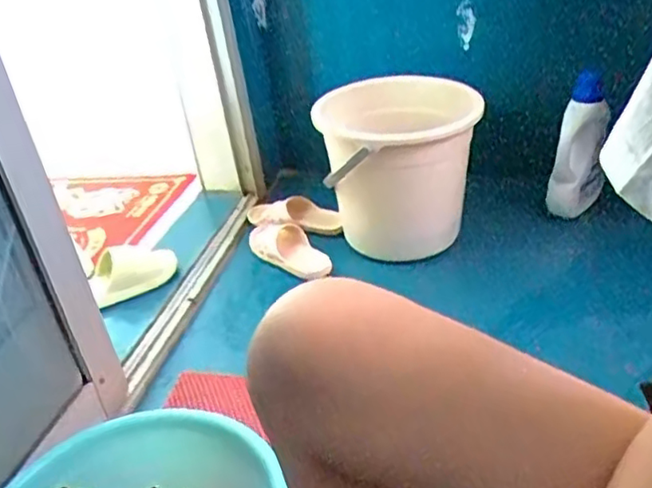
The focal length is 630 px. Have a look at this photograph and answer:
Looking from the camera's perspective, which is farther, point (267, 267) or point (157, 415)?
point (267, 267)

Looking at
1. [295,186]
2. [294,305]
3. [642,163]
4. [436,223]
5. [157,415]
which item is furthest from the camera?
[295,186]

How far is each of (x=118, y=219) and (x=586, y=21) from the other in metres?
1.020

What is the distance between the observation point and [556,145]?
1.232m

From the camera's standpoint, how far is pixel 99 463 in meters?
0.748

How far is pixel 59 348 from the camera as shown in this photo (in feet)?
2.832

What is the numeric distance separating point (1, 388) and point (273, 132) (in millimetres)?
743

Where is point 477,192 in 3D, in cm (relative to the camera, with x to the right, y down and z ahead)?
(29.5, -10.0, 122.4)

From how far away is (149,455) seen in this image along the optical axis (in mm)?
761

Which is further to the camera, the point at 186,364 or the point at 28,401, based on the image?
the point at 186,364

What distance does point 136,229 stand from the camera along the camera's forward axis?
4.499ft

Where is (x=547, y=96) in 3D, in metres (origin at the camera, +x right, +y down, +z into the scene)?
(0.417, -0.277, 1.187)

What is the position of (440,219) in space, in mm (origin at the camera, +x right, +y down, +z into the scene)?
(217, -46, 1188)

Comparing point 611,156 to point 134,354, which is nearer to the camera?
point 611,156

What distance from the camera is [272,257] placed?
1.276 metres

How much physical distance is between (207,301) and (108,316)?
17.3 centimetres

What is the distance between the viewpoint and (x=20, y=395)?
2.730ft

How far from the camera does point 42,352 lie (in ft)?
2.777

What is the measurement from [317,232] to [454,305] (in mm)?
312

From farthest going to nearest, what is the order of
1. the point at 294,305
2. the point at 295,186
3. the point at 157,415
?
the point at 295,186, the point at 157,415, the point at 294,305

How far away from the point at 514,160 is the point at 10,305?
0.900 metres

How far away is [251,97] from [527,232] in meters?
0.602

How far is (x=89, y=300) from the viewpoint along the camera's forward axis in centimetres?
101.1
